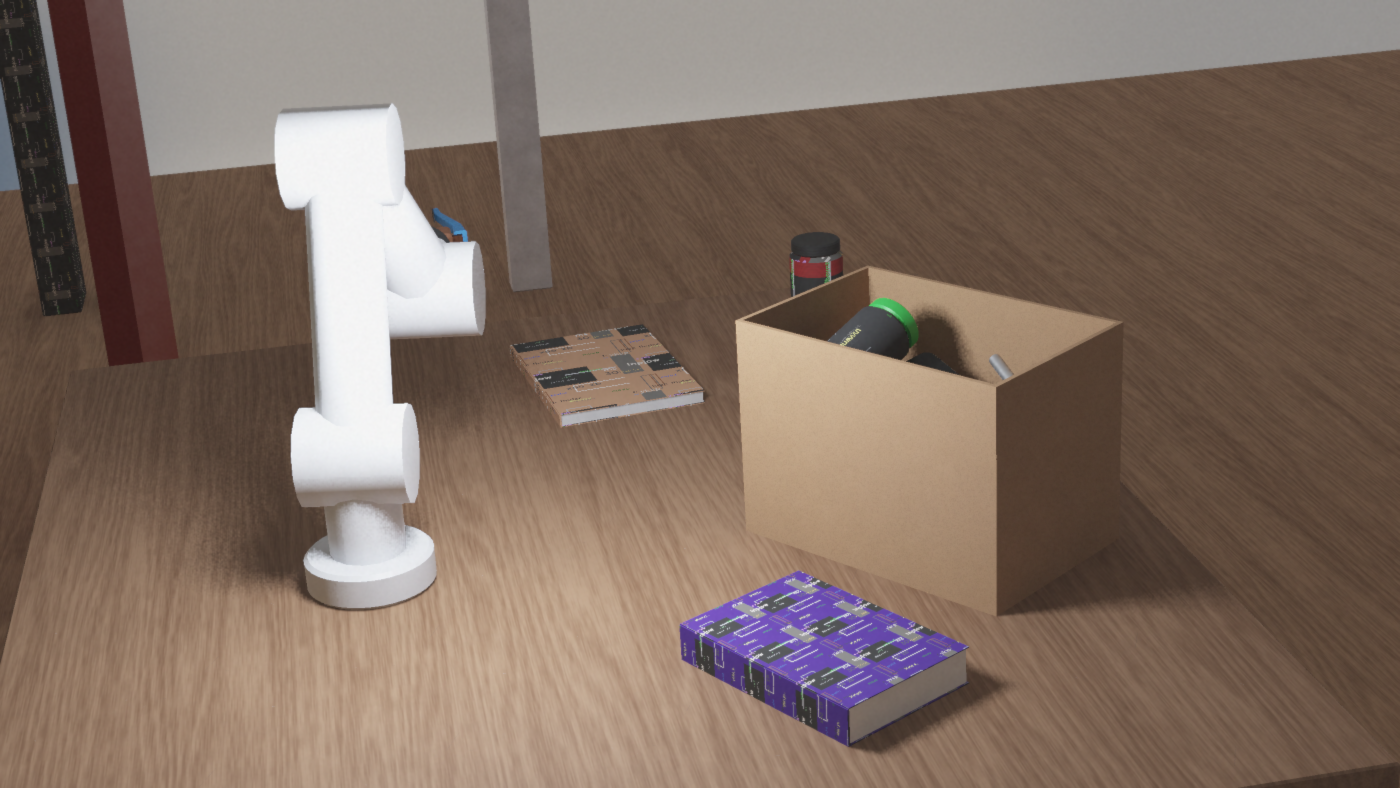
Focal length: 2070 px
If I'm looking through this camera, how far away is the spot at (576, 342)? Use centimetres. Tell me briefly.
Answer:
Depth: 253 cm.
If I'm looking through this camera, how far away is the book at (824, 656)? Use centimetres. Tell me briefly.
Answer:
Depth: 172 cm.
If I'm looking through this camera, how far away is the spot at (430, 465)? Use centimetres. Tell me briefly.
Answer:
Depth: 224 cm.
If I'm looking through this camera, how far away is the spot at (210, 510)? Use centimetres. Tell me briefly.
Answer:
Depth: 216 cm.
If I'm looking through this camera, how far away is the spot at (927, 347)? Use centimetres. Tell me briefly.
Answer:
Depth: 207 cm.
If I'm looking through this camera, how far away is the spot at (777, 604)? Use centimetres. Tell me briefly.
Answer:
Depth: 182 cm.
